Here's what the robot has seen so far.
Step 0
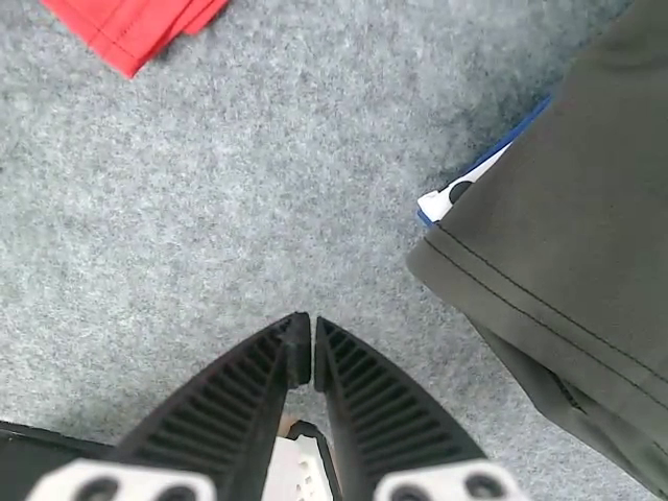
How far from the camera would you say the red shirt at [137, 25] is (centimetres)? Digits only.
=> 17.4
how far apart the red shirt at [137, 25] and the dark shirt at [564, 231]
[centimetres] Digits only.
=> 16.7
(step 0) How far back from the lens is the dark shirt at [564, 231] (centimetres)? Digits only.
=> 15.2
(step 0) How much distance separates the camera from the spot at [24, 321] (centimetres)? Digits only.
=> 24.0
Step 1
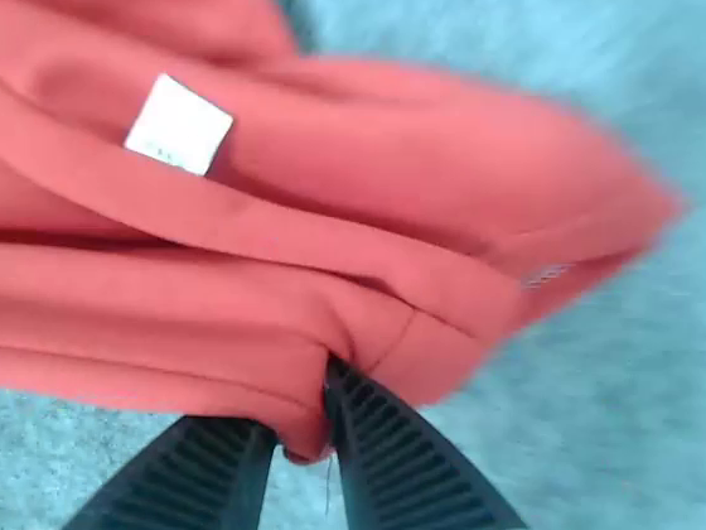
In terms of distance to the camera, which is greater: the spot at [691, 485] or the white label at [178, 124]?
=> spot at [691, 485]
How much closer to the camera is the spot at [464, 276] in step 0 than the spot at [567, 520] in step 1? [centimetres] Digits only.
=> 2.4
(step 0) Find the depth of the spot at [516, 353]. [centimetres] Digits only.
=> 17.3
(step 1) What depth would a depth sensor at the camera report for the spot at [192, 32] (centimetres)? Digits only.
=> 12.5
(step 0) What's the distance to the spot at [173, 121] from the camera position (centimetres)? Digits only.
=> 20.5
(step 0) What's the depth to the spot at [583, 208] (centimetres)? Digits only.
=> 15.1
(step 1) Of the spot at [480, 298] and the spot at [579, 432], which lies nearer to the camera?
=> spot at [480, 298]
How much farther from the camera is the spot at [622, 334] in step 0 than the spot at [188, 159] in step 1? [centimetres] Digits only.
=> 2.9
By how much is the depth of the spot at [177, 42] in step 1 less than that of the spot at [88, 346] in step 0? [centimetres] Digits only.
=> 12.0
